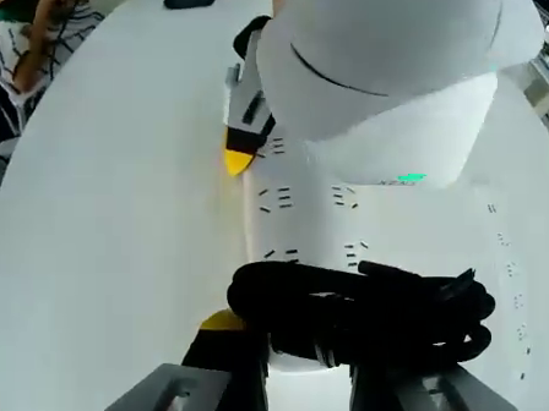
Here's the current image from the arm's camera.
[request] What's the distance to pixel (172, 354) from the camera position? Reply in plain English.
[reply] Its depth is about 16.0 centimetres.
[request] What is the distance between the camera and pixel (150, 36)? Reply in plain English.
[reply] 30.6 centimetres.
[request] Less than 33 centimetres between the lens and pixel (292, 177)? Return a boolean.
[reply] true
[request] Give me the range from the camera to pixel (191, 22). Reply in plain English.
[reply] Approximately 33.2 centimetres.
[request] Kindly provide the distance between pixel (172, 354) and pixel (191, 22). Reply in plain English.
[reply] Best guess: 44.3 centimetres.
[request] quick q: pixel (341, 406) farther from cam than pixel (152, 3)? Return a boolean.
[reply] false
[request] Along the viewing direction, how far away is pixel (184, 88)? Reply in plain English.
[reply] 26.3 centimetres, roughly.
